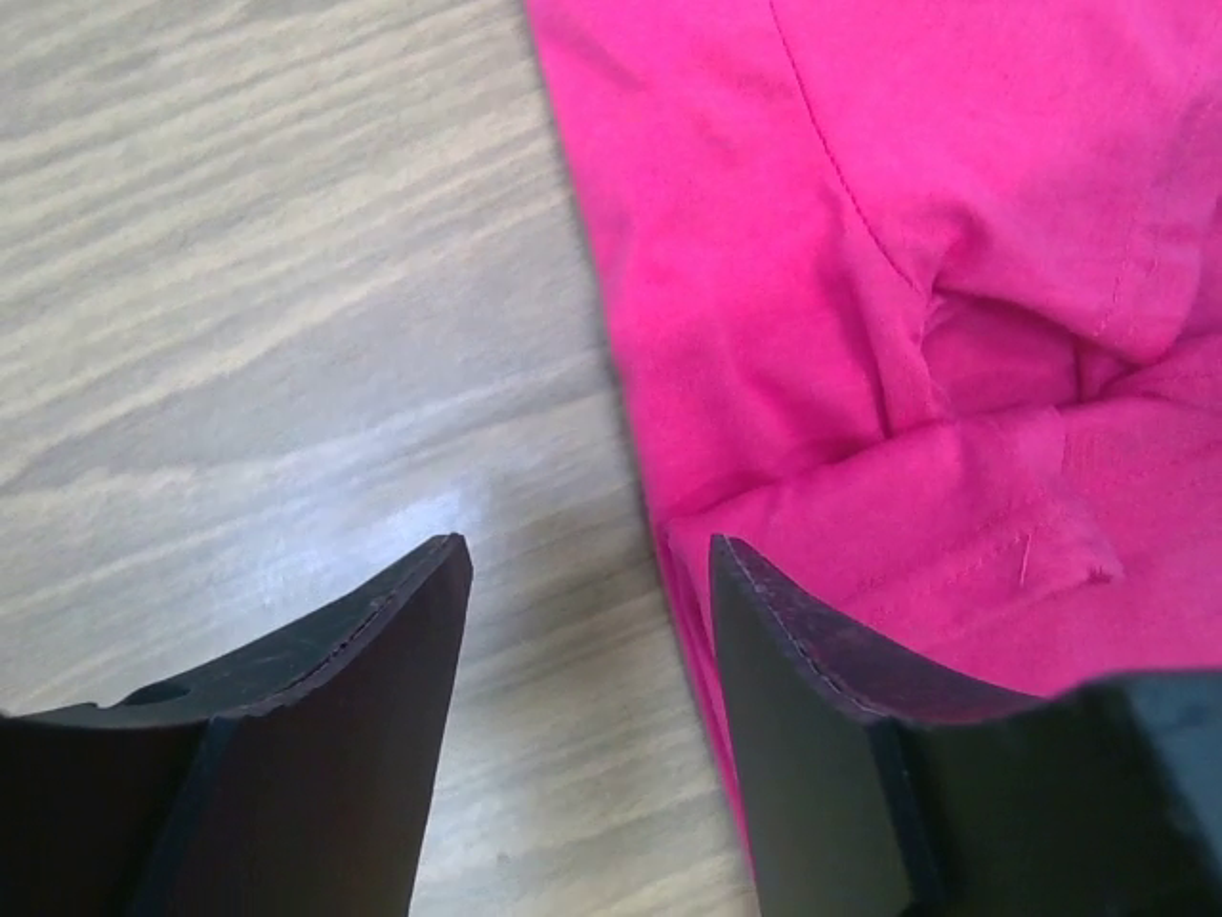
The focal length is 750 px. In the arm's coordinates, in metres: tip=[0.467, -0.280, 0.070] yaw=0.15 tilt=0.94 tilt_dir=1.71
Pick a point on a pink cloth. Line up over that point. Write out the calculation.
Pink cloth: at (905, 239)
Going straight down, the gripper lands at: (591, 539)
Offset right in the picture ~ 0.078 m
Offset up in the picture ~ 0.074 m
Picture right, in the arm's axes = (cos(yaw), sin(yaw)) = (cos(0.15), sin(0.15)) = (0.989, 0.149)
Picture up, in the arm's axes = (-sin(yaw), cos(yaw)) = (-0.149, 0.989)
Move = offset right * picture right + offset up * picture up = 0.078 * (0.989, 0.149) + 0.074 * (-0.149, 0.989) = (0.066, 0.085) m
New position = tip + move = (0.467, -0.280) + (0.066, 0.085) = (0.533, -0.195) m
Distance to move = sqrt(0.066**2 + 0.085**2) = 0.108 m
Lined up already (within 0.02 m)? 0.108 >= 0.02, so no
